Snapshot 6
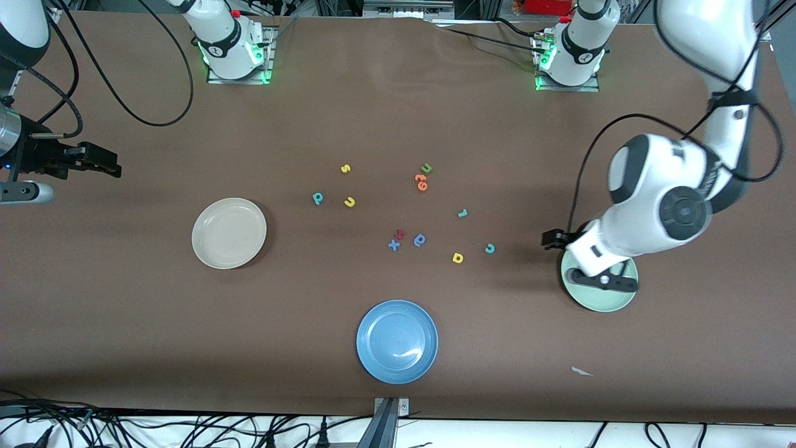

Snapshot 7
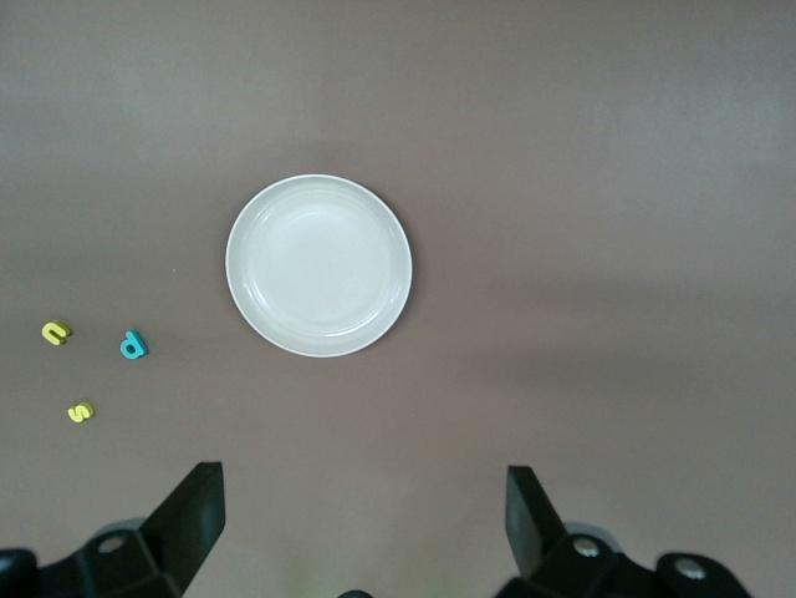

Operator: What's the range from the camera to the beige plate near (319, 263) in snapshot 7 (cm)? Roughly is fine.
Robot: 54
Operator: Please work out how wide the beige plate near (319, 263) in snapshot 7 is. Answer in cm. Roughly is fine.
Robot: 20
